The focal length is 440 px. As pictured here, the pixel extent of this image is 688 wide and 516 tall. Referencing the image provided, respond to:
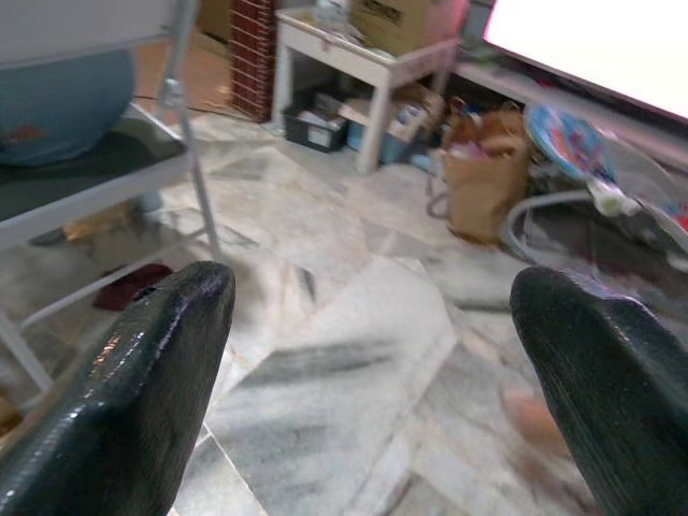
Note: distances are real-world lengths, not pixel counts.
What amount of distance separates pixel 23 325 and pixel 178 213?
22.65 inches

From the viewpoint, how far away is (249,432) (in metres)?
0.829

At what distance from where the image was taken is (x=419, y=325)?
3.498ft

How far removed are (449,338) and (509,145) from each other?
24.37 inches

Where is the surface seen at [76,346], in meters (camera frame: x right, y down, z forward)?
(-0.548, 0.192, 0.892)

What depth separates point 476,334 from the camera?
3.508 ft

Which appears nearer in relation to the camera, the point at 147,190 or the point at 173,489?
the point at 173,489

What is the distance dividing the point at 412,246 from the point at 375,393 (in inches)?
19.37

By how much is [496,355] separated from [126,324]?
1.067 meters

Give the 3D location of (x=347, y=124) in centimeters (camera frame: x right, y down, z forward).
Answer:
(1.4, -45.9, 155.5)

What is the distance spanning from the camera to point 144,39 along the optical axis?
658mm

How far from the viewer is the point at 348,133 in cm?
157.4

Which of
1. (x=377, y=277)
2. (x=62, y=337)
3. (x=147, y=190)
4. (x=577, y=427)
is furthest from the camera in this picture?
(x=377, y=277)

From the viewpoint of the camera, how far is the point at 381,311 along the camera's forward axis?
1.080 metres

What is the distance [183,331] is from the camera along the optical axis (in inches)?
2.82

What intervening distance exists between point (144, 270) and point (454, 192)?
0.842 m

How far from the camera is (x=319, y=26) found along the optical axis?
141.6cm

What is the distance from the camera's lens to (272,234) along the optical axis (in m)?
1.224

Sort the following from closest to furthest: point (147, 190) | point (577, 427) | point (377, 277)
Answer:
point (577, 427), point (147, 190), point (377, 277)

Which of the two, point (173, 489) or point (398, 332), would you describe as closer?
point (173, 489)

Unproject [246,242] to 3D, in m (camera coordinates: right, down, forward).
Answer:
(-0.264, -0.029, 1.189)

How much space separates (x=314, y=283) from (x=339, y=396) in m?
0.312

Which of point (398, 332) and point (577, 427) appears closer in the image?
point (577, 427)
